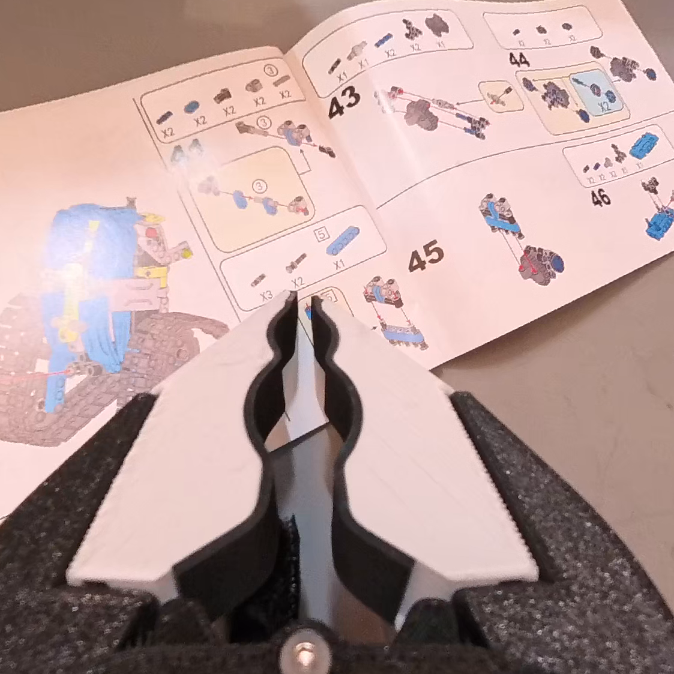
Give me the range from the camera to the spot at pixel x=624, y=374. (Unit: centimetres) About 18.8cm from the camera.
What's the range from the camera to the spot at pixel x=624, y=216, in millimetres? Around 202mm.
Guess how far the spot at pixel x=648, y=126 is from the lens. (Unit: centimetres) About 22.6cm.
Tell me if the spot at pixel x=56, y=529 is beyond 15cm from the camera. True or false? False
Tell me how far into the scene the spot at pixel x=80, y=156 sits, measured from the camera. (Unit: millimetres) The camera is 147mm from the spot at pixel x=80, y=156.
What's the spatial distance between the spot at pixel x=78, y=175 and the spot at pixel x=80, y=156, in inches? Approximately 0.3in.
